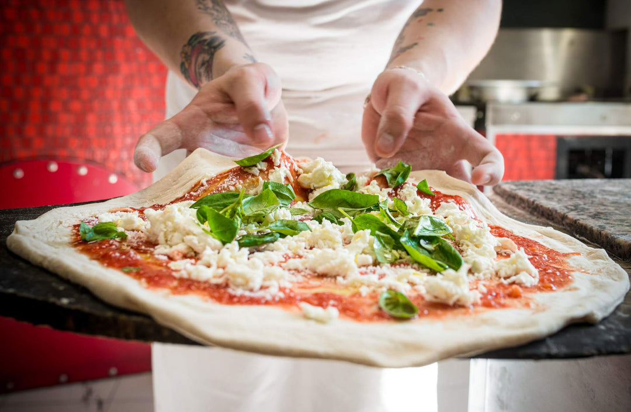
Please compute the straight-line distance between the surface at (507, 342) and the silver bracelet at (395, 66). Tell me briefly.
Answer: Around 42.7 cm, point to point.
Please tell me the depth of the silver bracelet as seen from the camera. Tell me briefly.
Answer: 81.0 cm.
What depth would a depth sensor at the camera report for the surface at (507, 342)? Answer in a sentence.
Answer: That's 45.2 cm.
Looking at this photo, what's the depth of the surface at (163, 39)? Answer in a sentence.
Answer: It's about 87.2 cm away.
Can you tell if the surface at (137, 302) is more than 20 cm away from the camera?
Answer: Yes
